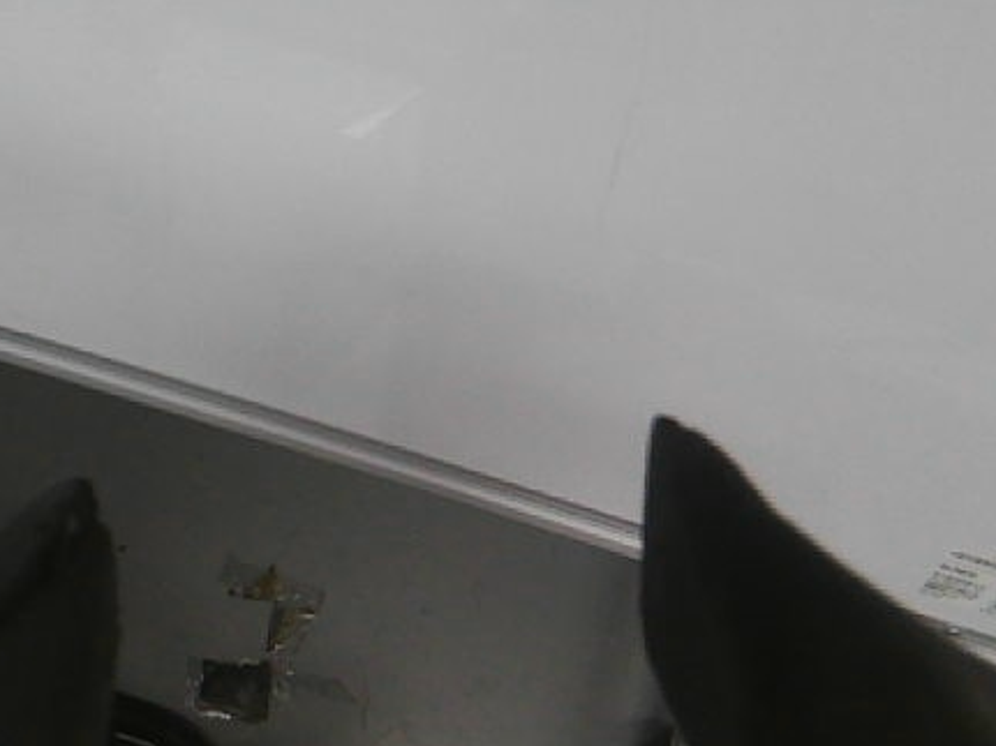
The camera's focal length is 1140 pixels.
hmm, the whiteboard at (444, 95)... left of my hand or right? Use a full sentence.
To reach the whiteboard at (444, 95), the hand has to go right.
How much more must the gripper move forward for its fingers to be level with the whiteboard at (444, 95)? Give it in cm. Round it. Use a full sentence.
The along-axis distance from the fingertips to the whiteboard at (444, 95) works out to 22 cm.
